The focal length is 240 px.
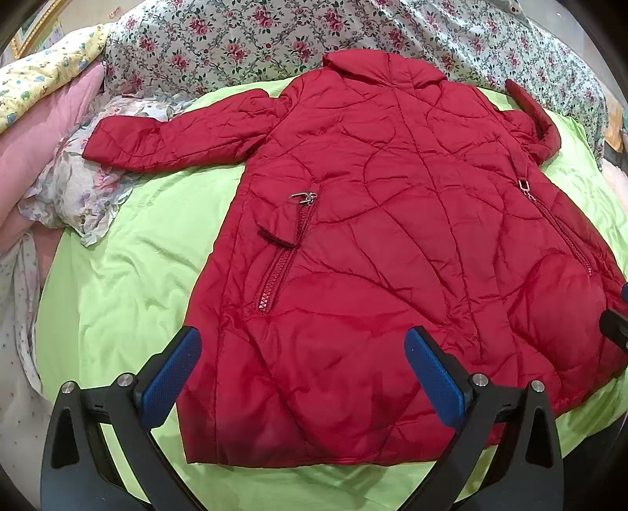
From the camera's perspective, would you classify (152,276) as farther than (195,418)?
Yes

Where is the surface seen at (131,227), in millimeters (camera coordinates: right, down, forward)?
(-275, -47, 314)

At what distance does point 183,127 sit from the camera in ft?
1.215

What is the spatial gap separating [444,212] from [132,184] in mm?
507

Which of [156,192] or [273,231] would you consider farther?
[156,192]

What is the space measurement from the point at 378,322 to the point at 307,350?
5.5 centimetres

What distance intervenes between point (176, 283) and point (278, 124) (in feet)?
0.847

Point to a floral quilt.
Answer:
(274,35)

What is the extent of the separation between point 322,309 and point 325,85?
14.31 inches

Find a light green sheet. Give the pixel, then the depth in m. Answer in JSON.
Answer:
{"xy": [130, 283], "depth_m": 0.260}

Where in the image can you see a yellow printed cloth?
[47,74]

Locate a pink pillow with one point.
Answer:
(42, 137)

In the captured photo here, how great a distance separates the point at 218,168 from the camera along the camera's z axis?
1.136 ft

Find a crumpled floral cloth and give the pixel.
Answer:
[79,188]

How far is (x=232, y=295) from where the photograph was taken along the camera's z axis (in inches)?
7.09

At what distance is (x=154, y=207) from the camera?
1.069 ft

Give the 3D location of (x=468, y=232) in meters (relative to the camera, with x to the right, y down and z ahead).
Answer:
(0.170, -0.026, 0.208)

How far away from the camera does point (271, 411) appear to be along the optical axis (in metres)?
0.131

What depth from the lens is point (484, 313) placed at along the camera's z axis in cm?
16.6

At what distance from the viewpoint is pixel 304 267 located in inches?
8.02

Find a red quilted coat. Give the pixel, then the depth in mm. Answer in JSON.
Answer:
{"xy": [373, 235], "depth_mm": 211}

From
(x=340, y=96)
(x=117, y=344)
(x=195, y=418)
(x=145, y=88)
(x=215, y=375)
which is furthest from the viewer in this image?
(x=145, y=88)

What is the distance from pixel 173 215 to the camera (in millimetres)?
308
